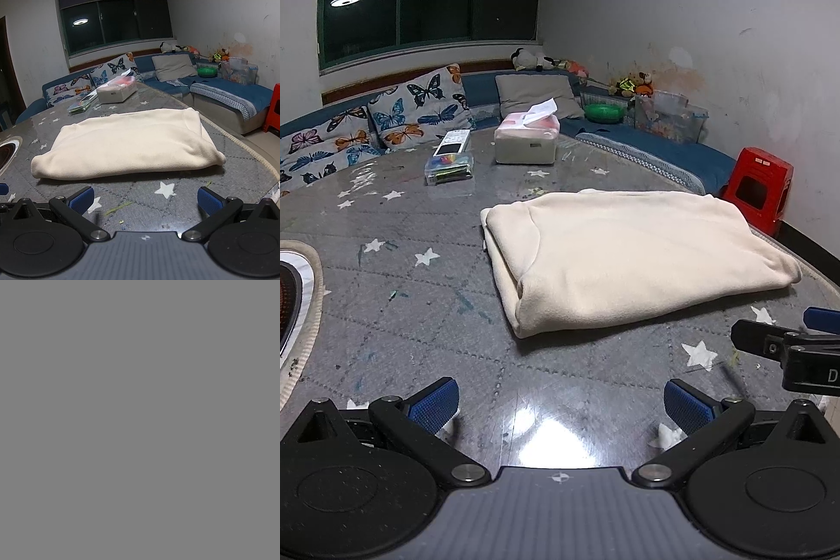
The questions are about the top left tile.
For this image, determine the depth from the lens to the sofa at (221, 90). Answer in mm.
In camera coordinates, the sofa at (221, 90) has a depth of 1363 millimetres.
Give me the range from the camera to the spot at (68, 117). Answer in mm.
Looking through the camera, the spot at (68, 117) is about 452 millimetres away.
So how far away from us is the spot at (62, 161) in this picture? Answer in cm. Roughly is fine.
The spot at (62, 161) has a depth from the camera of 21 centimetres.
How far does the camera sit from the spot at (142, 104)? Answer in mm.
The depth of the spot at (142, 104) is 419 millimetres.
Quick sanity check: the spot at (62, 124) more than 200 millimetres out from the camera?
Yes
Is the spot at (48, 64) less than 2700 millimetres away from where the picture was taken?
Yes
